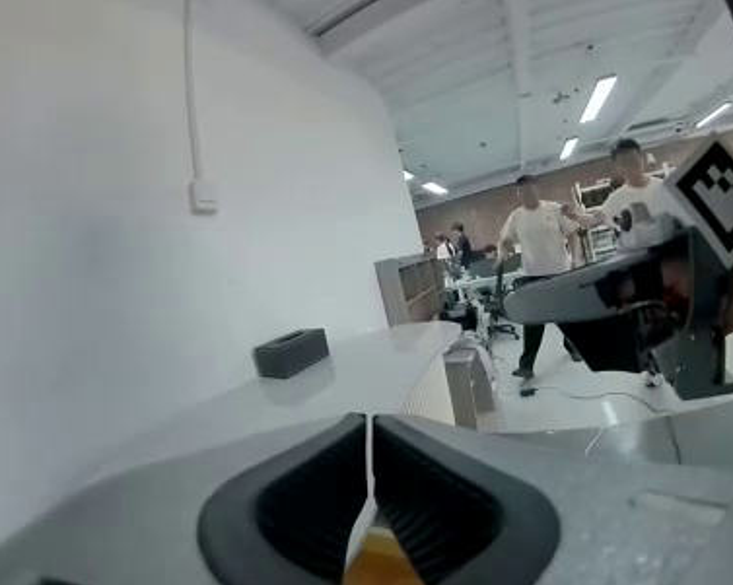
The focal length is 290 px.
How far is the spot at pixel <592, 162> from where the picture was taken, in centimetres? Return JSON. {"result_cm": 455.5}
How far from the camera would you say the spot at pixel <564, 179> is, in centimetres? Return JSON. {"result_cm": 481.0}
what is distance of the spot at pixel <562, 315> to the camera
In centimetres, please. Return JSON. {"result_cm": 16.2}
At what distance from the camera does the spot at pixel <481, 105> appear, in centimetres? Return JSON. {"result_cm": 307.9}
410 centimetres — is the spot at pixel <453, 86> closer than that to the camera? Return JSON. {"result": true}
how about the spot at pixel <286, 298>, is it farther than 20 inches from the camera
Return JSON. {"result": true}
